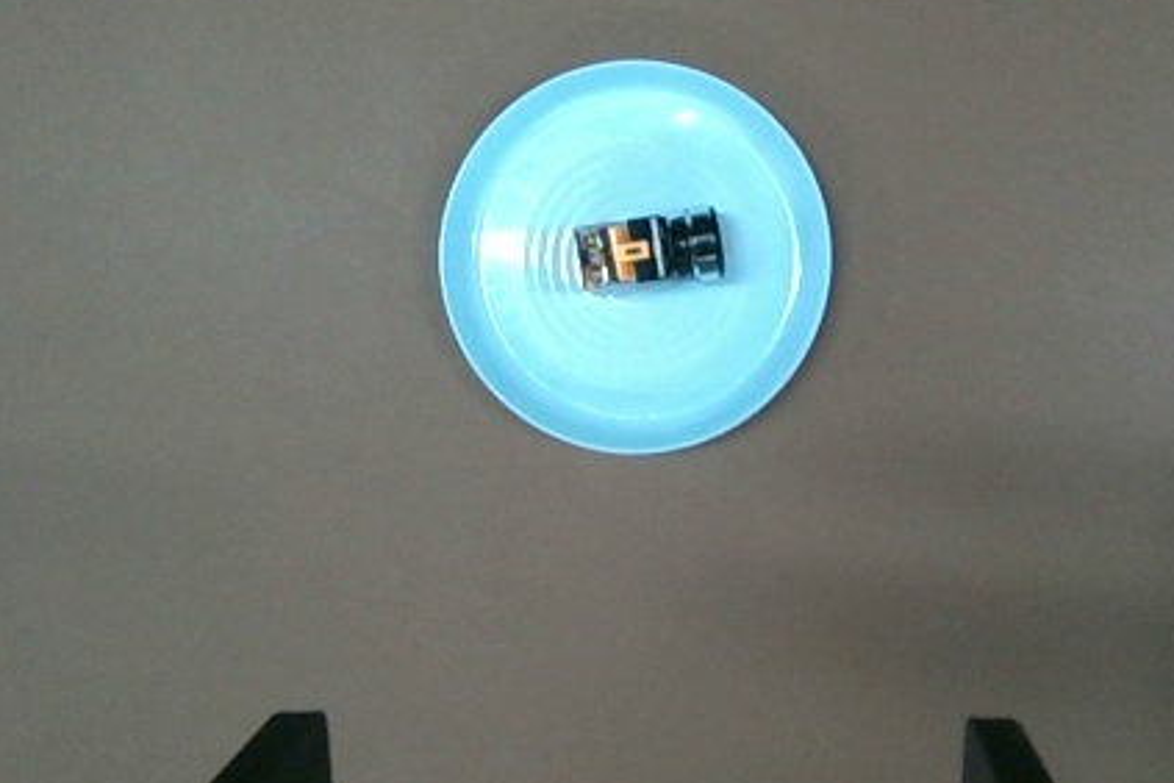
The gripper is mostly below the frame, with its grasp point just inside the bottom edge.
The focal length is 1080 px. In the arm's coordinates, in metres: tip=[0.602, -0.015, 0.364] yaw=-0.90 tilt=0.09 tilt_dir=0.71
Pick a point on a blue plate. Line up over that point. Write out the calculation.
Blue plate: at (645, 370)
Going straight down, the gripper lands at: (698, 496)
Offset right in the image ≈ -0.024 m
Offset up in the image ≈ 0.062 m
Image right, in the arm's axes = (cos(yaw), sin(yaw)) = (cos(-0.90), sin(-0.90)) = (0.622, -0.783)
Image up, in the arm's axes = (-sin(yaw), cos(yaw)) = (0.783, 0.622)
Move = offset right * image right + offset up * image up = -0.024 * (0.622, -0.783) + 0.062 * (0.783, 0.622) = (0.034, 0.057) m
Target = tip + move = (0.602, -0.015) + (0.034, 0.057) = (0.636, 0.042) m
Length of the move = sqrt(0.034^2 + 0.057^2) = 0.066 m
Lined up to begin with (within 0.02 m)? 0.066 >= 0.02, so no
